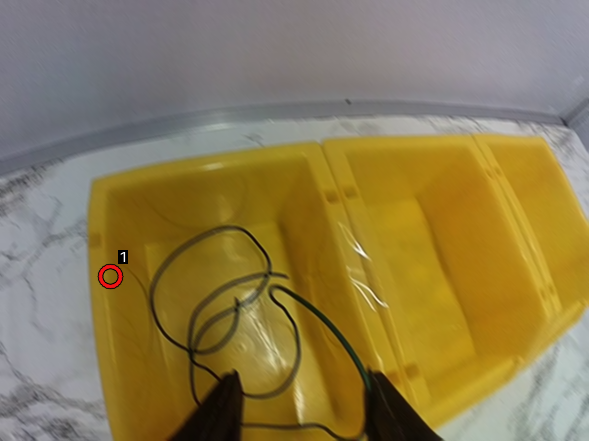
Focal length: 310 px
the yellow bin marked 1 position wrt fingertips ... left: 0.081m, up: 0.021m, forward: 0.032m
